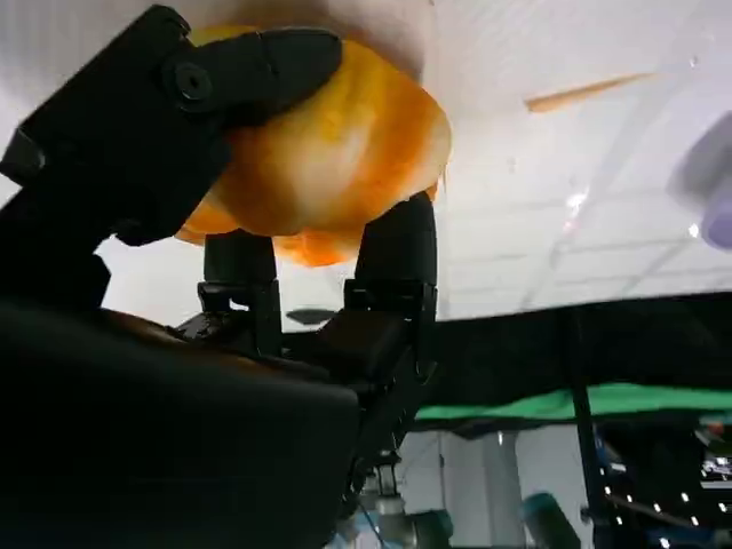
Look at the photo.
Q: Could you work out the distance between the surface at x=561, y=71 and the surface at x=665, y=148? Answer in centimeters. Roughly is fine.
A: They're about 8 centimeters apart.
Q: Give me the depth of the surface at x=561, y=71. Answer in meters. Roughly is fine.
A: The surface at x=561, y=71 sits about 0.15 meters away.
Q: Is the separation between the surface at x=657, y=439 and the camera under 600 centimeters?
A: yes
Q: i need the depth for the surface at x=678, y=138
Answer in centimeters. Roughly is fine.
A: Somewhere near 19 centimeters.
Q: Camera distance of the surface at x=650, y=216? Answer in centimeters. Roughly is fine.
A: Looks like 27 centimeters.
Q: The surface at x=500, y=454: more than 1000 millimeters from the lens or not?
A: yes
